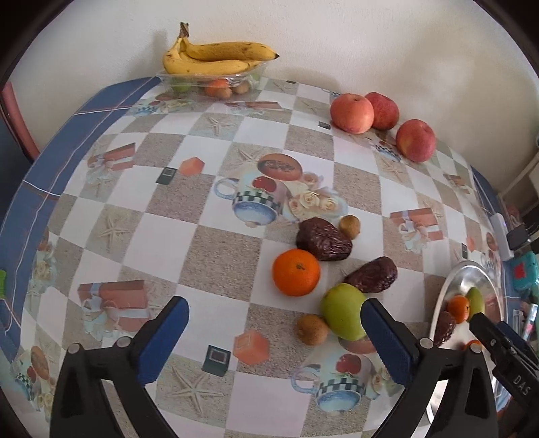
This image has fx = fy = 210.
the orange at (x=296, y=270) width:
0.04 m.
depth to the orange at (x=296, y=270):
0.15 m.
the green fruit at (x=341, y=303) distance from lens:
0.15 m.
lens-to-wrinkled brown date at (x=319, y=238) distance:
0.17 m.
